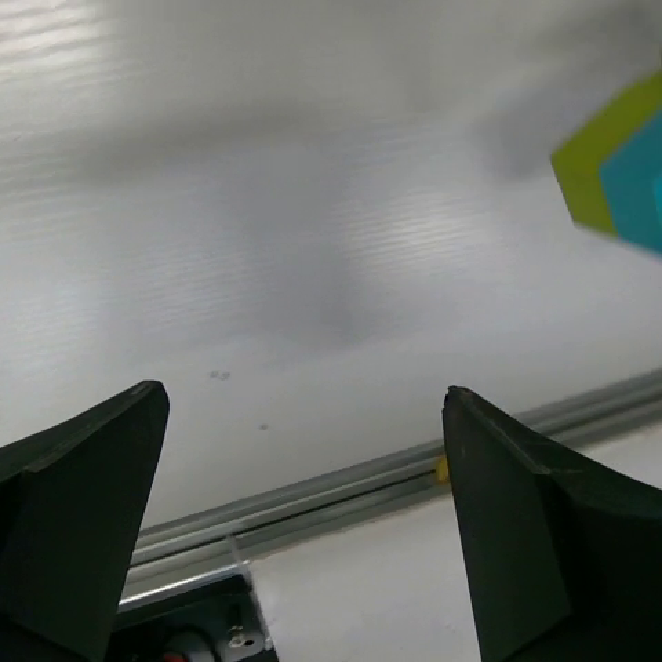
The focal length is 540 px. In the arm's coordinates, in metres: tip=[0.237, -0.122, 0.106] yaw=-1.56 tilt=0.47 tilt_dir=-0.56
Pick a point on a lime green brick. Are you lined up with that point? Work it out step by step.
Lime green brick: at (578, 159)
Where the gripper would land: (245, 268)
Gap right in the image ≈ 0.095 m
Gap up in the image ≈ 0.056 m
Image right, in the arm's axes = (cos(yaw), sin(yaw)) = (cos(-1.56), sin(-1.56)) = (0.011, -1.000)
Image up, in the arm's axes = (-sin(yaw), cos(yaw)) = (1.000, 0.011)
Move = gap right * image right + gap up * image up = 0.095 * (0.011, -1.000) + 0.056 * (1.000, 0.011) = (0.057, -0.094) m
Target = tip + move = (0.237, -0.122) + (0.057, -0.094) = (0.294, -0.216) m
Length of the move = sqrt(0.057^2 + (-0.094)^2) = 0.110 m
Lined up (within 0.02 m)? 0.110 >= 0.02, so no
